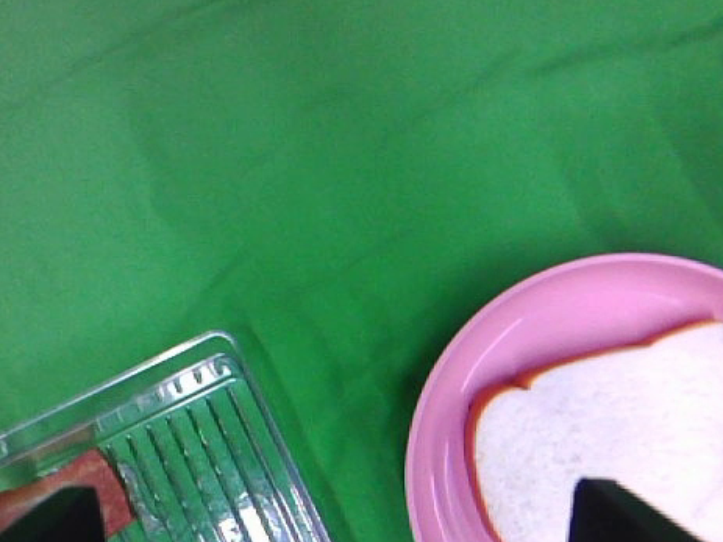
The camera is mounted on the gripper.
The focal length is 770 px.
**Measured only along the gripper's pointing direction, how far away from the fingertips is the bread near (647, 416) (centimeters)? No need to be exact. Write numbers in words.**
Twenty-two centimetres.

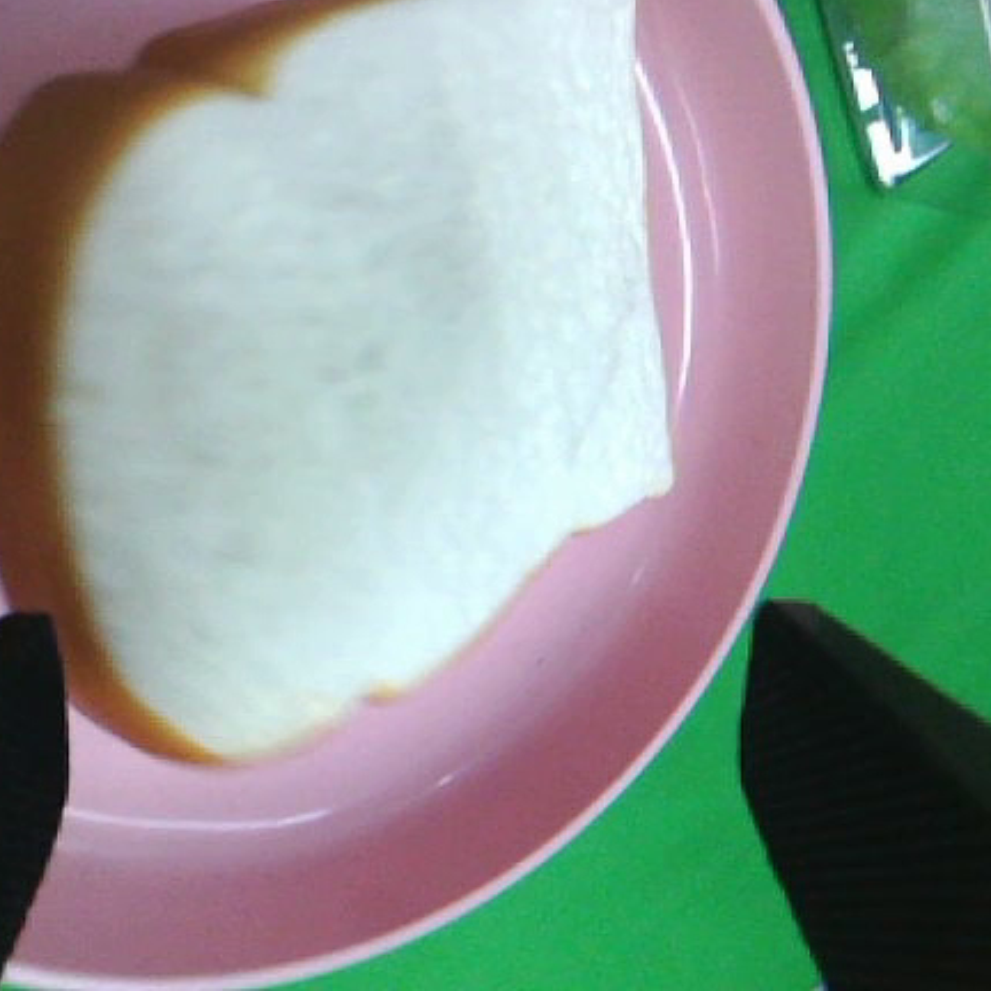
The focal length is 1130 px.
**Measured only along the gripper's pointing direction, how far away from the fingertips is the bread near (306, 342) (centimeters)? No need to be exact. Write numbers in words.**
Six centimetres.

